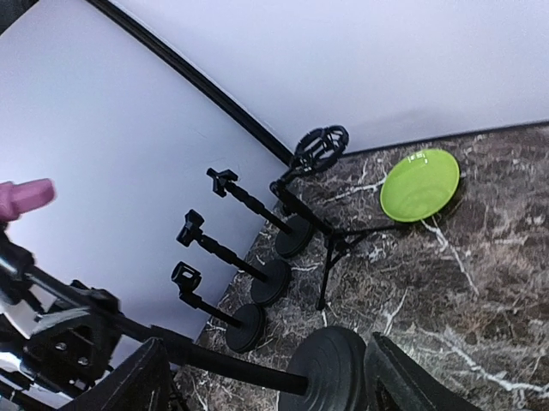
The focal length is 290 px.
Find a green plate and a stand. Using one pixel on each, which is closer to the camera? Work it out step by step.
Green plate: at (420, 186), depth ≈ 45.3 cm
Stand: at (269, 284), depth ≈ 59.5 cm
Comparison: 45.3 < 59.5
Closer: green plate
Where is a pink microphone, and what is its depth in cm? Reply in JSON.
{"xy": [20, 199], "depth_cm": 16.7}
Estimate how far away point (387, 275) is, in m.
0.412
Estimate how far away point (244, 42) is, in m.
0.573
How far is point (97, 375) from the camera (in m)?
0.177
